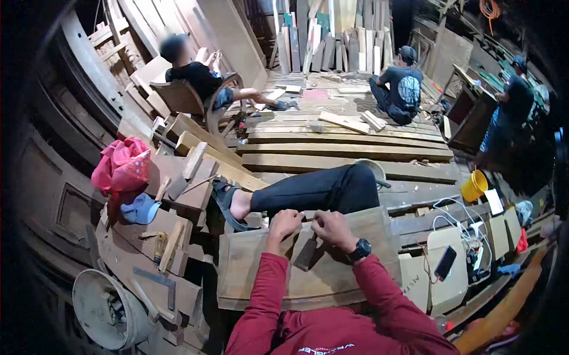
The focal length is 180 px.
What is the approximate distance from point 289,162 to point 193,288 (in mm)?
1122

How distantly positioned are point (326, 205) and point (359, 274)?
0.254 meters

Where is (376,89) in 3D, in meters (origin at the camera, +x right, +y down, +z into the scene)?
(1.034, -1.025, 1.834)

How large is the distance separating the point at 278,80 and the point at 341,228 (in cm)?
288.3

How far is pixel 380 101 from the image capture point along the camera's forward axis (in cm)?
191.1

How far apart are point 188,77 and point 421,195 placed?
84.50 inches

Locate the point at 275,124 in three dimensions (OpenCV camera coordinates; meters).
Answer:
(-0.157, -0.501, 1.758)

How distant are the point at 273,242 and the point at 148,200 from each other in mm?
638

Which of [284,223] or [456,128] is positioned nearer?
[284,223]

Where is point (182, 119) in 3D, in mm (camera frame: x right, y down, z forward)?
(-804, -405, 1124)

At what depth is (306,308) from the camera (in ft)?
1.381

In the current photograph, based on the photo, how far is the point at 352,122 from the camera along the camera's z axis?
1722 millimetres

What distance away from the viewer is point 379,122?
1712 mm

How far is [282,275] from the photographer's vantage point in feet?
1.474

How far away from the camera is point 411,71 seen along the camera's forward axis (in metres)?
1.340

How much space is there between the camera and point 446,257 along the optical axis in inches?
20.00

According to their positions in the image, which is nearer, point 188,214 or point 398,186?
point 188,214

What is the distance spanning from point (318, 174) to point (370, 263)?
317 mm

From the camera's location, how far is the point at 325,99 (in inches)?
87.82

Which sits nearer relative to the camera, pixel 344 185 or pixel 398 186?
pixel 344 185

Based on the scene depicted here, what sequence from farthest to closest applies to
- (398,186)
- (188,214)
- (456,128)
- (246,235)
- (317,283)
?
1. (456,128)
2. (398,186)
3. (188,214)
4. (246,235)
5. (317,283)

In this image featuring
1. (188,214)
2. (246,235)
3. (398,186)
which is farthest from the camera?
(398,186)

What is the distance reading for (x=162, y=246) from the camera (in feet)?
1.663
